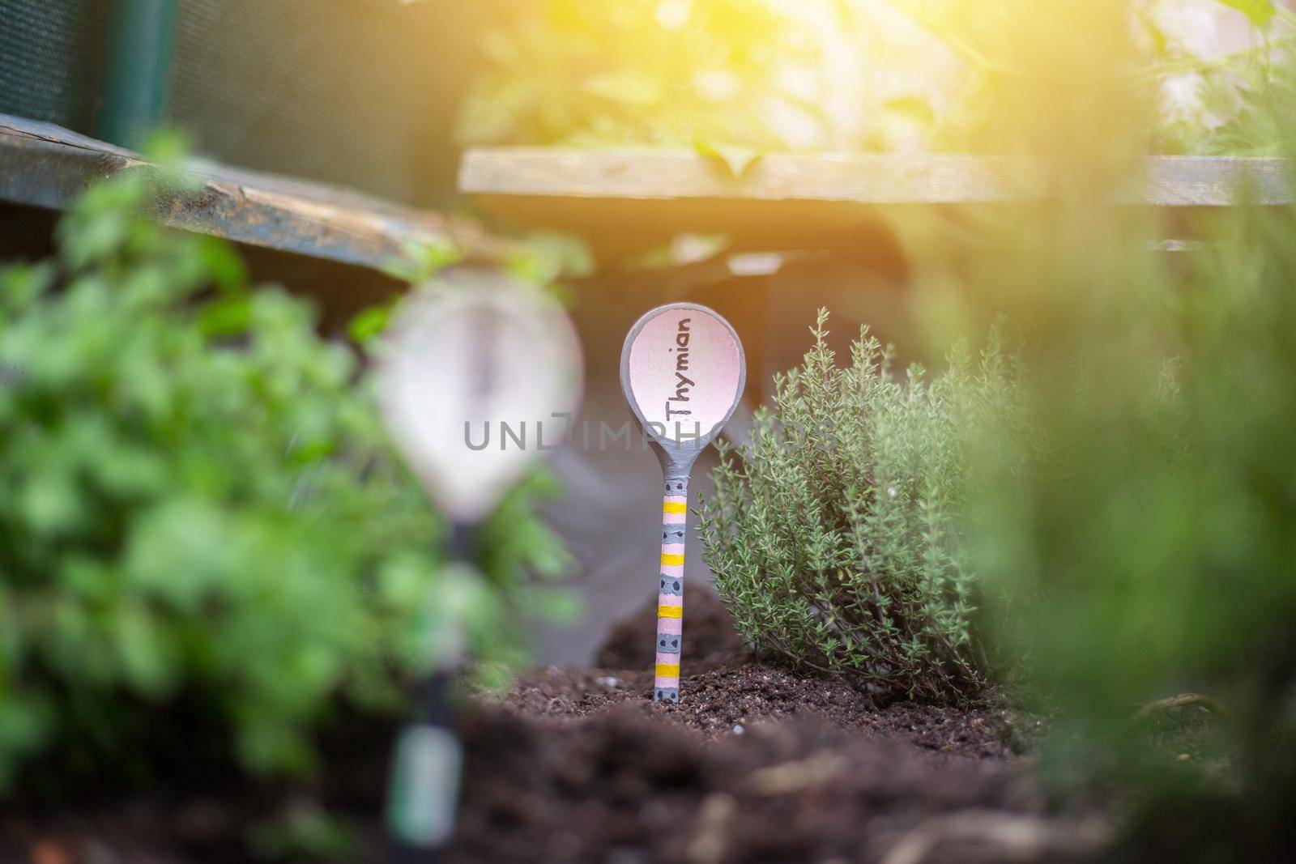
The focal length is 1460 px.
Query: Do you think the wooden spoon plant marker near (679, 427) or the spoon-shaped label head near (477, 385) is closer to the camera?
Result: The spoon-shaped label head is the nearer one.
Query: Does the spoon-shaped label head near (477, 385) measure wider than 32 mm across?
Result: yes
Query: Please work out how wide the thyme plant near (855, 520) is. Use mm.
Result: Looks like 158 mm.
